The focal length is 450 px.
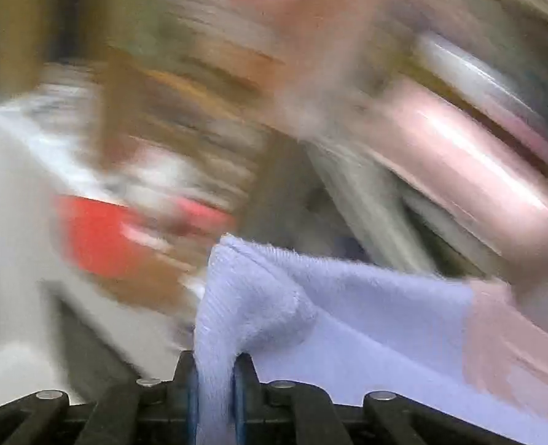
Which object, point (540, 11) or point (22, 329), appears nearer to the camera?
point (540, 11)

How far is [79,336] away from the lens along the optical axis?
5.724 ft

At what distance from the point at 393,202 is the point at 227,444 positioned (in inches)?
13.01

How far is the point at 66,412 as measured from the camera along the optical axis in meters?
0.08

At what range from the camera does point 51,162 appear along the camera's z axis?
0.72 meters

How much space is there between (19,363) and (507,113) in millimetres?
2134

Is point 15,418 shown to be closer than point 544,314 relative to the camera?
Yes

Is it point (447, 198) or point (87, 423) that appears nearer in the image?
point (87, 423)

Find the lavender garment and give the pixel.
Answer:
(325,329)

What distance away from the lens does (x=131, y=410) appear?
7.8 centimetres

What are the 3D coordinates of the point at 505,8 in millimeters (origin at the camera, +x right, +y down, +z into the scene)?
(199, -179, 320)

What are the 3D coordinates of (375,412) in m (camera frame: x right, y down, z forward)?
(0.020, 0.036, 0.081)

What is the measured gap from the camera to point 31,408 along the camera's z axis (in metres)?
0.07

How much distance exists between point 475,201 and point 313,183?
0.747 ft

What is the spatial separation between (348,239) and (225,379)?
448 mm

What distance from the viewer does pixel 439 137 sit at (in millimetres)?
365

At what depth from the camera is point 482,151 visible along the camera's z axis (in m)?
0.35

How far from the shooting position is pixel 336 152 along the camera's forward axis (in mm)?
429
